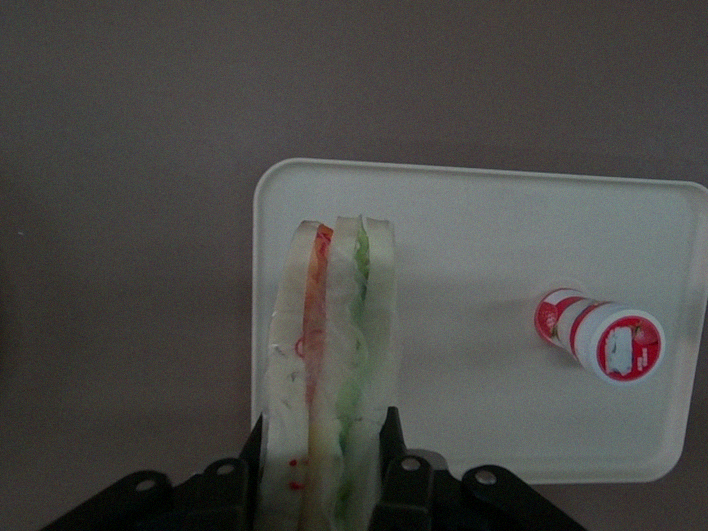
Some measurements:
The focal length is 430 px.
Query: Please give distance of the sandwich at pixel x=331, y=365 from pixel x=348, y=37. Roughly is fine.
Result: 28 centimeters
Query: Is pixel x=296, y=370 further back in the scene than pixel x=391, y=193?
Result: no
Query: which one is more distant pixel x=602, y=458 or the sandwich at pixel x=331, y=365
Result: pixel x=602, y=458
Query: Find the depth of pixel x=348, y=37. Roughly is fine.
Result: 32 centimeters
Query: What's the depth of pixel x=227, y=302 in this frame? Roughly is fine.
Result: 34 centimeters
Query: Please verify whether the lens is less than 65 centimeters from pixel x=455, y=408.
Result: yes
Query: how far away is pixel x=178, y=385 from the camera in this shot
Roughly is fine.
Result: 34 centimeters
